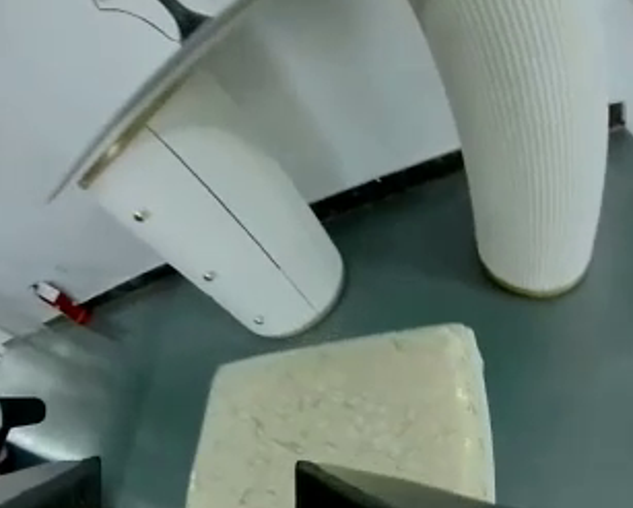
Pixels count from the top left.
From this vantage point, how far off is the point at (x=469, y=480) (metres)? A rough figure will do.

The depth of the point at (x=469, y=480) is 0.23 metres.

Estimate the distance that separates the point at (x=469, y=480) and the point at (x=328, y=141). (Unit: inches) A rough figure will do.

From the point at (x=469, y=480) to the point at (x=328, y=141) it is 35 inches.

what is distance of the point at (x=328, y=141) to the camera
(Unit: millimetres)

The camera is separated from the point at (x=328, y=141) by 959 millimetres.

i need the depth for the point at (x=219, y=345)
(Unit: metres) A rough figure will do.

In camera coordinates, the point at (x=219, y=345) has a depth of 1.00 metres.

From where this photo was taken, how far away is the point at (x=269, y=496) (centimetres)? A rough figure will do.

The depth of the point at (x=269, y=496) is 26 centimetres.

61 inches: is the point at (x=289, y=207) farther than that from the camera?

no

